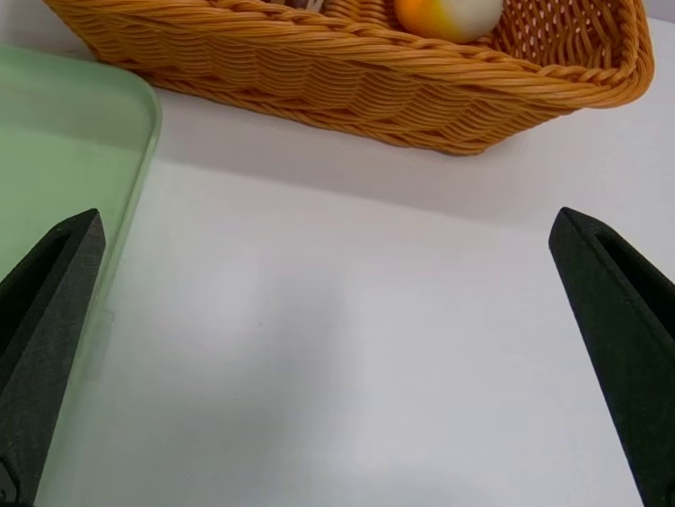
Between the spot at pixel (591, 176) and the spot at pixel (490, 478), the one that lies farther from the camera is the spot at pixel (591, 176).
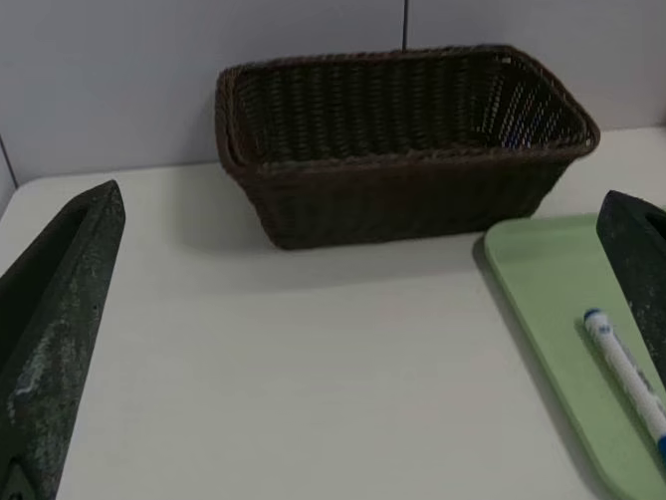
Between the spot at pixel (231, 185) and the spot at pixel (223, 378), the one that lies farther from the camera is the spot at pixel (231, 185).
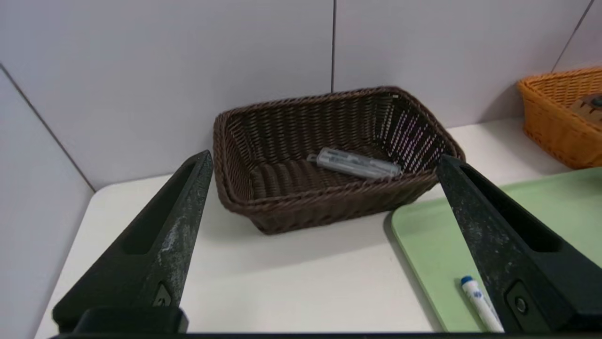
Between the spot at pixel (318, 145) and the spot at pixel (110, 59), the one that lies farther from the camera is the spot at pixel (318, 145).
